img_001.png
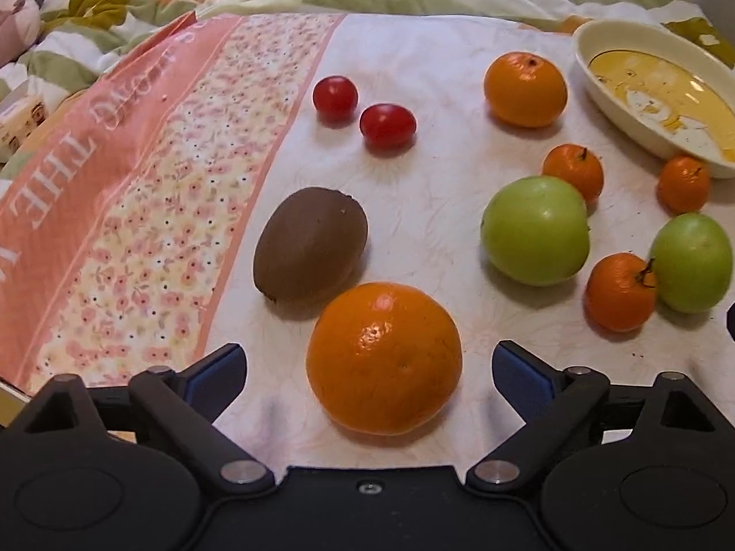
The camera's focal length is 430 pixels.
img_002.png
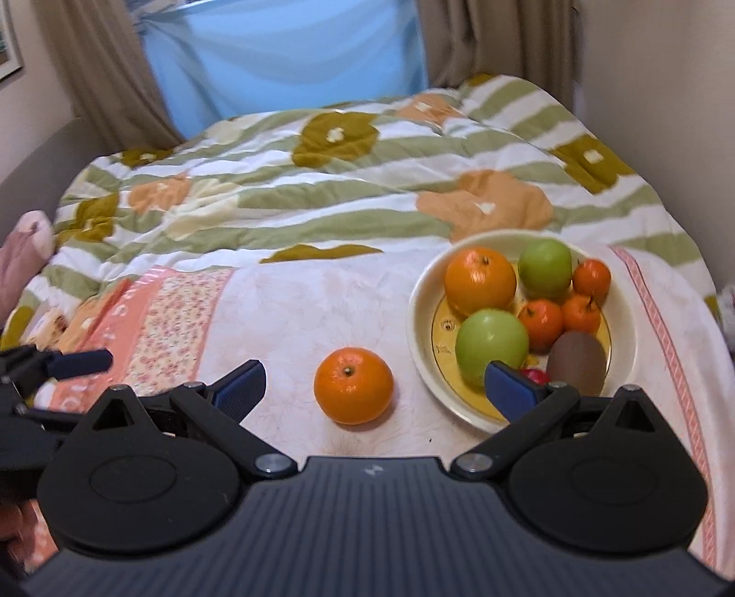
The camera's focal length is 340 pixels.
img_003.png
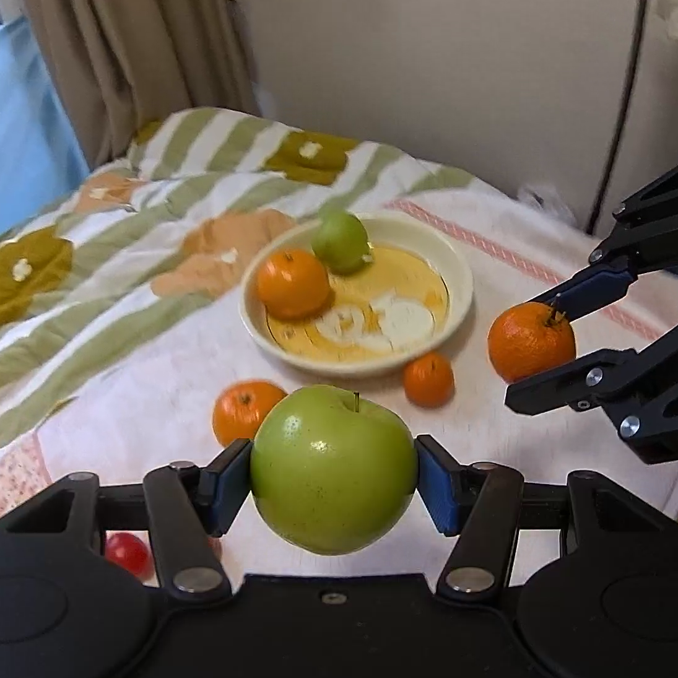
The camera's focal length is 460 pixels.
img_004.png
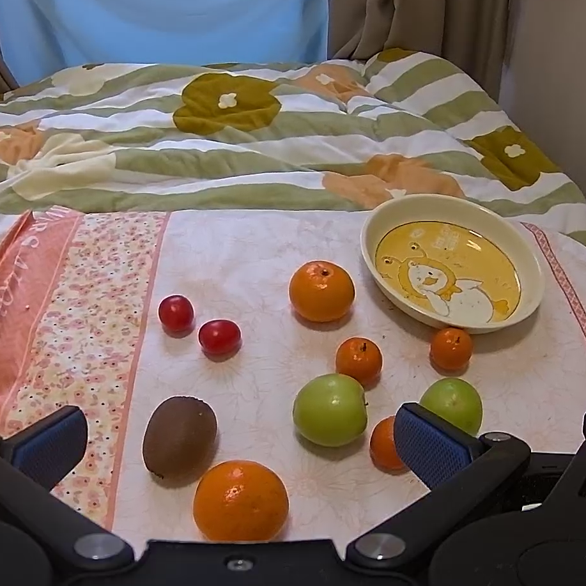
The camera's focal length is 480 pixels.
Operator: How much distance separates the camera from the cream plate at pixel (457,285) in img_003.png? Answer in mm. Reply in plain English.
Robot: Approximately 381 mm.
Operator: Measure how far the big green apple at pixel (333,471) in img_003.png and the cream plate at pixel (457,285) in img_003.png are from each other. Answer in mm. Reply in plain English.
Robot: About 293 mm.
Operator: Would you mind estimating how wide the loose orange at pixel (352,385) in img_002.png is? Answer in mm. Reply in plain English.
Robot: Around 57 mm across.
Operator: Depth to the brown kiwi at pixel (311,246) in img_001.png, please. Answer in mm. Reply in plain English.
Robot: About 196 mm from the camera.
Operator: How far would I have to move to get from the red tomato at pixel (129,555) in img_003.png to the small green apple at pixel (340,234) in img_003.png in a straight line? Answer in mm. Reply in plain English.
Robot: Best guess: 309 mm.
